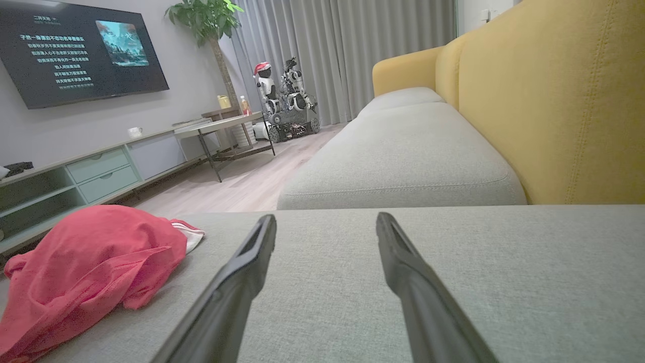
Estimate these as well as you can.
> The garment located at (91,261) or point (328,210): which one is nearer the camera?
(a) point (328,210)
(b) the garment located at (91,261)
b
> Can you see whether point (584,188) or point (72,160) is farther from the camera?
(a) point (72,160)
(b) point (584,188)
a
> I'd like to know the distance between point (328,210) and the garment located at (91,261).
(a) 4in
(b) 2in
(c) 7in
(d) 13in
d
> Estimate depth: point (163,245).
(a) 8in
(b) 12in
(c) 21in
(d) 34in
b
> What's the camera depth reading for point (415,147)?
(a) 25in
(b) 36in
(c) 12in
(d) 17in
a
